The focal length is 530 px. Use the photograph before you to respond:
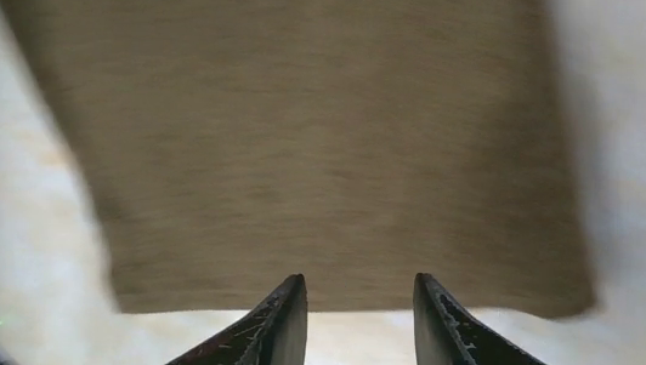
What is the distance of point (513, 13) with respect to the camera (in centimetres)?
15.3

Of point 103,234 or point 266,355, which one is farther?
point 103,234

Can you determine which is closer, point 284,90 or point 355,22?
point 355,22

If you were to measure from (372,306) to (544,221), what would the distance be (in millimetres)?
78

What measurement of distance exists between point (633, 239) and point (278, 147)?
5.20 inches

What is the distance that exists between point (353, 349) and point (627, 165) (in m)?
0.130

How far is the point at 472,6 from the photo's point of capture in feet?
0.521

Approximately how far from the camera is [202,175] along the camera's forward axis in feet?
0.793

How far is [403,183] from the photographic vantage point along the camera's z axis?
0.186 metres

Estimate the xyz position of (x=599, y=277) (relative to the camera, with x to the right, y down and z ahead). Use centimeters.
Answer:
(8.7, 3.0, 15.5)

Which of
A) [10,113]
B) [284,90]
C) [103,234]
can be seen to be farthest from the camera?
[10,113]

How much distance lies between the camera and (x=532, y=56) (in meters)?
0.152

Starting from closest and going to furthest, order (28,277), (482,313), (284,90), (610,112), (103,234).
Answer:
1. (610,112)
2. (482,313)
3. (284,90)
4. (103,234)
5. (28,277)

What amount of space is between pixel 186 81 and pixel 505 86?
137 millimetres

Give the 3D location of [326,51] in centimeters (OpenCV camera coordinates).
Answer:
(0.2, -4.7, 19.2)

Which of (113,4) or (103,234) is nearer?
(113,4)

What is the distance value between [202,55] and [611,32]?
0.507 feet

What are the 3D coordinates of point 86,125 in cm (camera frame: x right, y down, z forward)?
(-11.9, -2.8, 28.0)

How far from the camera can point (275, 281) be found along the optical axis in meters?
0.232

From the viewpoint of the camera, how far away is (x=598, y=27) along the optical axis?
14.1cm

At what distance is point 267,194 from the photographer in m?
0.223

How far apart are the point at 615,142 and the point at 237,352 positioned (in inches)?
4.74

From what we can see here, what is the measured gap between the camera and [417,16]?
0.556ft
